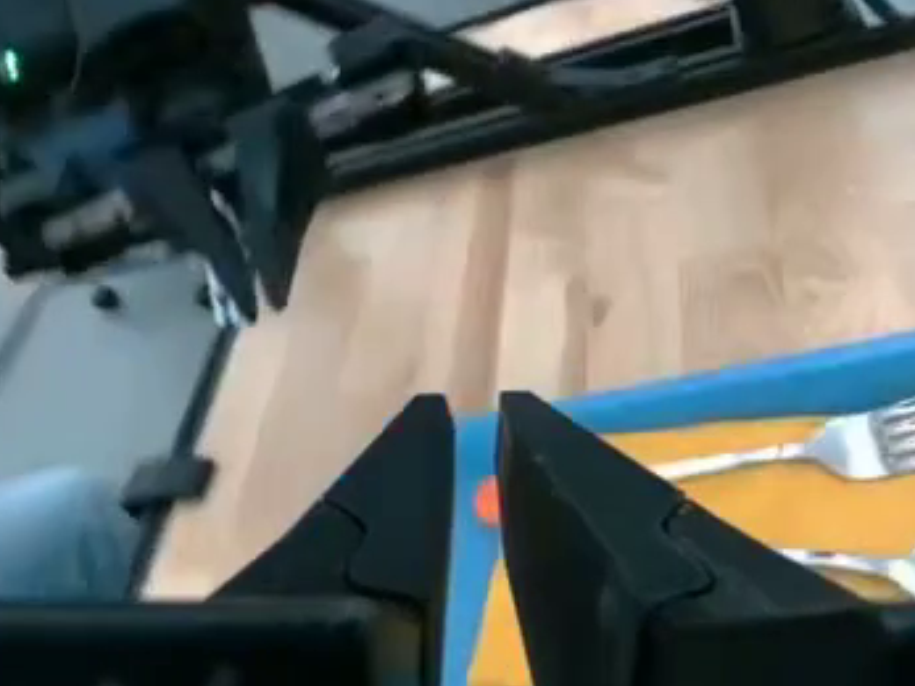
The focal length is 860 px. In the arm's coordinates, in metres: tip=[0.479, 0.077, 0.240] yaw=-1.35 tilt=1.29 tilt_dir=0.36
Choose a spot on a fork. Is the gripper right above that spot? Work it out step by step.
Fork: at (905, 436)
Going straight down, the gripper lands: below the image
Error right in the image ≈ 0.093 m
Error up in the image ≈ 0.130 m
Image right, in the arm's axes = (cos(yaw), sin(yaw)) = (cos(-1.35), sin(-1.35)) = (0.219, -0.976)
Image up, in the arm's axes = (-sin(yaw), cos(yaw)) = (0.976, 0.219)
Move = error right × image right + error up × image up = 0.093 × (0.219, -0.976) + 0.130 × (0.976, 0.219) = (0.147, -0.062) m
Target = tip + move = (0.479, 0.077) + (0.147, -0.062) = (0.626, 0.015) m
Distance to move = √(0.147² + (-0.062)²) = 0.160 m
Lined up (within 0.02 m)? 0.160 ≥ 0.02, so no
